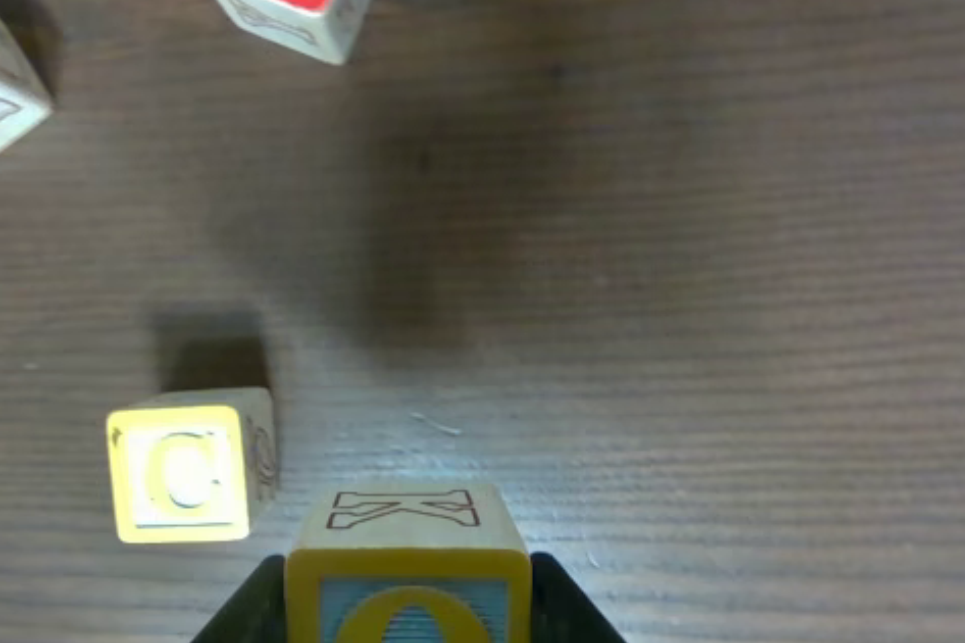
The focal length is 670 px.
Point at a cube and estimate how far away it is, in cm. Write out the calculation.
Position in the image: (411, 562)
Endpoints: (286, 606), (529, 606)
Size in the image = 529 - 286 = 243 px
Actual size ≈ 2.8 cm
Distance = focal length * actual size / size in the image = 670 * 2.8 / 243 = 7.7 cm
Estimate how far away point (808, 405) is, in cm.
16.6
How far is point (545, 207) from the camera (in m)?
0.165
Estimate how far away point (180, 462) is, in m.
0.145
